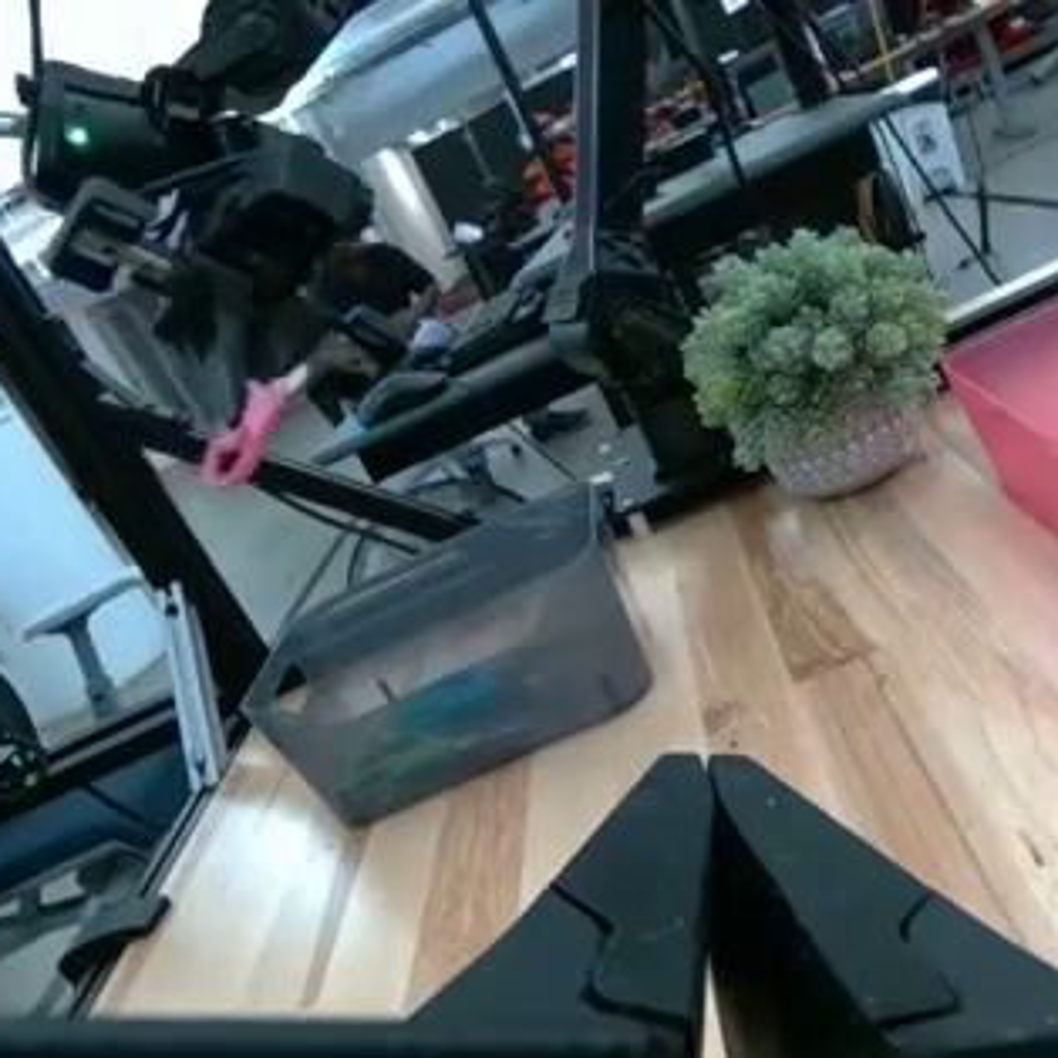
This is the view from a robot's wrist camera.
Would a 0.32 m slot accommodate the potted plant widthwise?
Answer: yes
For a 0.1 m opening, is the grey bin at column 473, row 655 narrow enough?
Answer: no
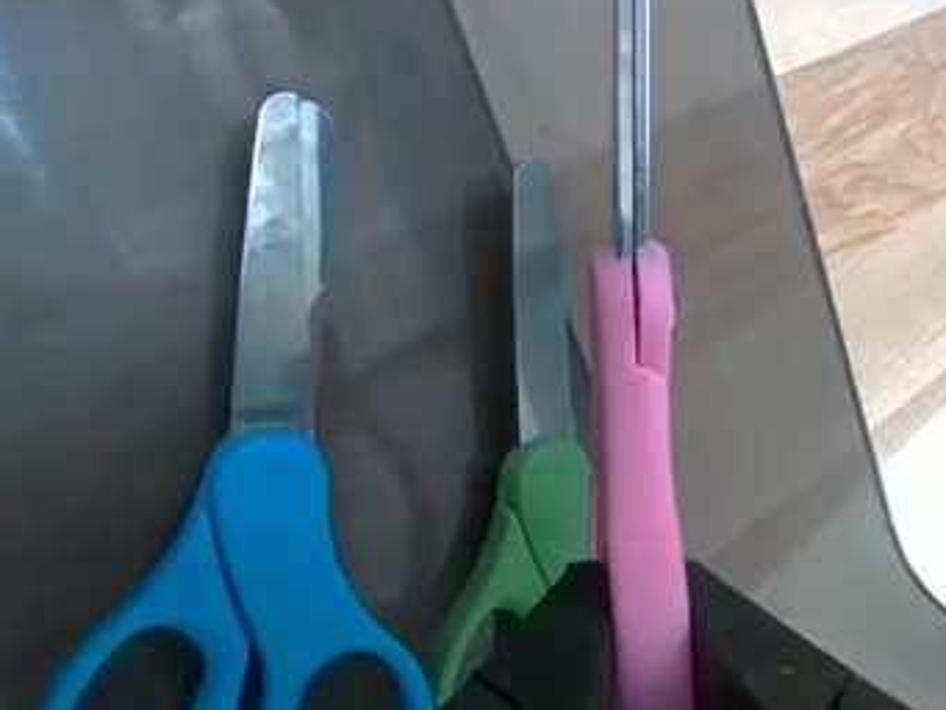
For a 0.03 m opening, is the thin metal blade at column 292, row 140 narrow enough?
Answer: yes
